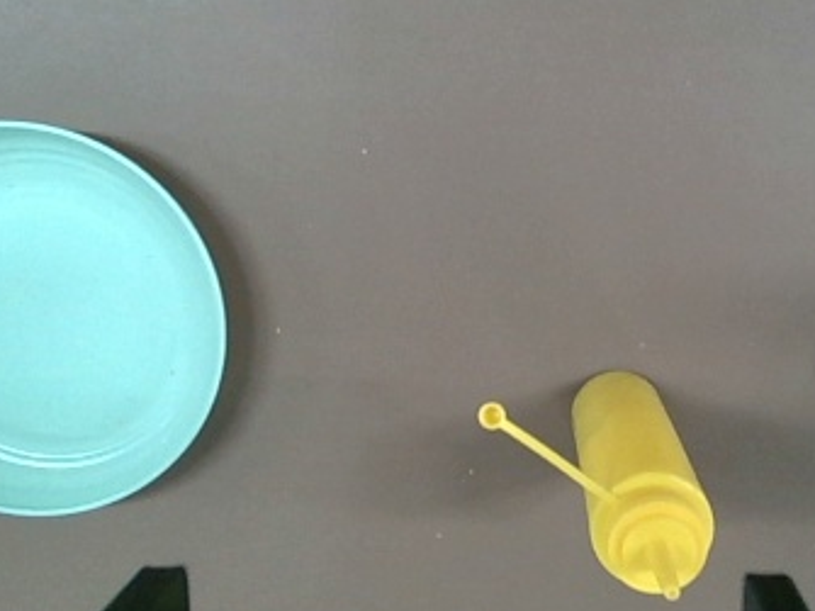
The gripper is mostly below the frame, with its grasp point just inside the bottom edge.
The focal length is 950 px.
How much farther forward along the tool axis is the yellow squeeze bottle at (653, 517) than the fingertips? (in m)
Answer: Along where the gripper points, the separation between its tips and the yellow squeeze bottle at (653, 517) is 0.18m.
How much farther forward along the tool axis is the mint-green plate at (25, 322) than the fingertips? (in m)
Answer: Along where the gripper points, the separation between its tips and the mint-green plate at (25, 322) is 0.32m.
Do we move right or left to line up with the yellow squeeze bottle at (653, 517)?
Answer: To center on the yellow squeeze bottle at (653, 517), the arm must translate right.
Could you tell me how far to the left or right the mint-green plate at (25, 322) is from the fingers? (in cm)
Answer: The lateral offset of the mint-green plate at (25, 322) from the gripper fingertips is 25cm to the left.
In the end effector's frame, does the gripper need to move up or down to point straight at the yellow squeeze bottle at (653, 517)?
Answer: In the end effector's frame, the vertical direction toward the yellow squeeze bottle at (653, 517) is down.
